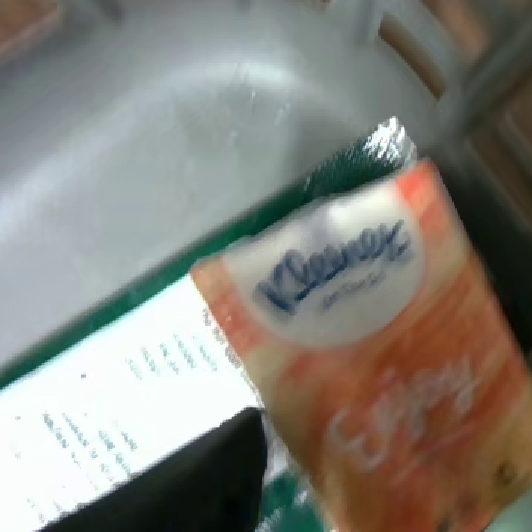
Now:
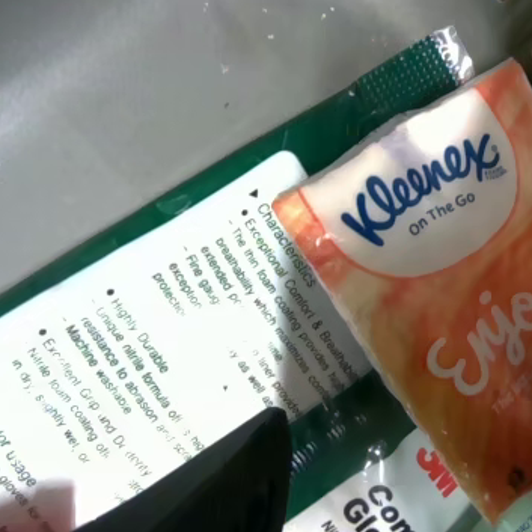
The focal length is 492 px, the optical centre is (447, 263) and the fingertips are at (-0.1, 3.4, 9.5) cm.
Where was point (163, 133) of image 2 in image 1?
[134, 225]
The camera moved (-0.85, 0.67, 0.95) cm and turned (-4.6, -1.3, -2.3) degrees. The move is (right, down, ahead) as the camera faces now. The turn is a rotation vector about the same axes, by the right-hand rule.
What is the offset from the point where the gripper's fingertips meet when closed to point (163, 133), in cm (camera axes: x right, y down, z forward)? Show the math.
Match in image 1: (134, 225)
Lens distortion: small
Corrected for the turn = (134, 225) rotated by (4.6, 1.3, 2.3) degrees = (149, 173)
Shift in y = 173 - 133 = 40 px
Pixels from centre = 173 - 263 = -90 px
Depth = (focal length * move down - pixels from centre * move ahead) / shift = (492 * 0.67 - (-90) * 0.95) / 40 = (329.64 - (-85.5)) / 40 = 415.14 / 40 = 10.4 cm
Right of the camera = (x - centre x) * depth / focal length = (163 - 447) * 10.4 / 492 = -6.0 cm
Down from the camera = (y - centre y) * depth / focal length = (133 - 263) * 10.4 / 492 = -2.7 cm
From the fingertips = (right, down, depth) - fingertips = (-6.0, -2.7, 10.4) - (-0.1, 3.4, 9.5) = (-5.9, -6.1, 0.9) cm
If I closed now, would that point be between the fingertips? no
